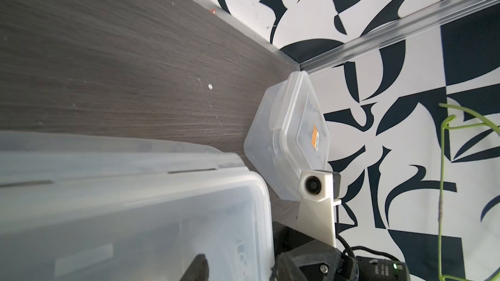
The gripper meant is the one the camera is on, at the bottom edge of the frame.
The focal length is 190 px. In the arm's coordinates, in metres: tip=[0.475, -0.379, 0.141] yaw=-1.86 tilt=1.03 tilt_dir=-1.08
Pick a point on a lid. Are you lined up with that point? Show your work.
Lid: pixel (297, 124)
Where the gripper would land if it went straight down: (138, 234)
Gap right in the picture ≈ 0.180 m
Gap up in the picture ≈ 0.132 m
Picture right, in the arm's axes = (cos(yaw), sin(yaw)) = (cos(-1.86), sin(-1.86)) = (-0.285, -0.958)
Picture up, in the arm's axes = (-sin(yaw), cos(yaw)) = (0.958, -0.285)
Move = gap right × picture right + gap up × picture up = 0.180 × (-0.285, -0.958) + 0.132 × (0.958, -0.285) = (0.075, -0.210) m
Goal = tip + move = (0.475, -0.379) + (0.075, -0.210) = (0.550, -0.589) m
Distance to move = √(0.075² + (-0.210)²) = 0.223 m
Lined up (within 0.02 m)? 0.223 ≥ 0.02, so no
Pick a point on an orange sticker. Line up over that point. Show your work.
Orange sticker: pixel (316, 132)
Where the gripper would land if it went straight down: (138, 234)
Gap right in the picture ≈ 0.253 m
Gap up in the picture ≈ 0.137 m
Picture right, in the arm's axes = (cos(yaw), sin(yaw)) = (cos(-1.86), sin(-1.86)) = (-0.285, -0.958)
Picture up, in the arm's axes = (-sin(yaw), cos(yaw)) = (0.958, -0.285)
Move = gap right × picture right + gap up × picture up = 0.253 × (-0.285, -0.958) + 0.137 × (0.958, -0.285) = (0.059, -0.281) m
Goal = tip + move = (0.475, -0.379) + (0.059, -0.281) = (0.534, -0.660) m
Distance to move = √(0.059² + (-0.281)²) = 0.287 m
Already lined up (within 0.02 m)? 0.287 ≥ 0.02, so no
